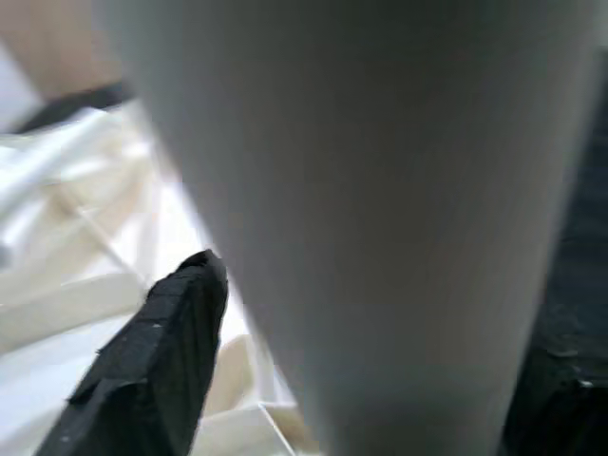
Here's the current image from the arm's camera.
**In this picture, how far from the camera is the surface at x=403, y=176?**
The depth is 46 millimeters.

**Looking at this photo, what's the depth of the surface at x=527, y=435?**
Its depth is about 66 millimeters.

**What distance separates the leg at pixel x=380, y=190 from the surface at x=217, y=294?**
56 millimeters or so.

**Can you tell how far the leg at pixel x=380, y=190 is from the camera?**
That's 47 millimeters.

